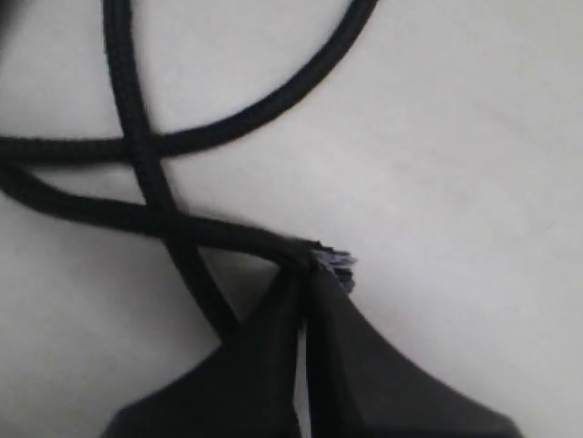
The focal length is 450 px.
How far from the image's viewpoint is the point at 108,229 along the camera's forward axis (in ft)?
0.389

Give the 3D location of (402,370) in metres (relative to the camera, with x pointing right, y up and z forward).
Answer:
(0.018, -0.027, 0.071)

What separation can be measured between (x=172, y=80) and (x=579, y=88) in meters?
0.122

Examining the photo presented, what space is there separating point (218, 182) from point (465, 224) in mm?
75

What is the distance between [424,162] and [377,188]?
0.016 metres

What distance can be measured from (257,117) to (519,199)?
0.277ft

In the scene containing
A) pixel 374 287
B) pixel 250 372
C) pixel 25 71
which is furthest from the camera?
pixel 374 287

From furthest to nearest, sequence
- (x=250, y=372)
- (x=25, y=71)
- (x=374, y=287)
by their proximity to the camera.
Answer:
(x=374, y=287)
(x=25, y=71)
(x=250, y=372)

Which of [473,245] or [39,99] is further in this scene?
[473,245]

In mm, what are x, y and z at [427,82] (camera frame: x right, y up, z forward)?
(40, 34, 131)

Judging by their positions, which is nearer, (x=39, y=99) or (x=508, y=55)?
(x=39, y=99)

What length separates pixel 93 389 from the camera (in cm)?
12.1

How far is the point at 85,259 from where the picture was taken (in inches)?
4.65

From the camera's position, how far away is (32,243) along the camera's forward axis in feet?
0.379

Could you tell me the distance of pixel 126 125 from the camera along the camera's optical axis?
0.114 meters

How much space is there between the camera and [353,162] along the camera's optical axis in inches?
5.09

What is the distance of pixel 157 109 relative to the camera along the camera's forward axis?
0.389ft

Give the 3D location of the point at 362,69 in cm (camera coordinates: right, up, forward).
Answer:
(2.0, 3.7, 12.8)

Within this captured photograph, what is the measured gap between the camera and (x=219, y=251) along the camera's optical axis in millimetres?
124

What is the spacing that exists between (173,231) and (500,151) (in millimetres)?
99

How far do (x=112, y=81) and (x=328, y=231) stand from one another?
69 millimetres

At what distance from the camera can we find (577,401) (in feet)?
0.484

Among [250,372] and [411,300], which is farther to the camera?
[411,300]
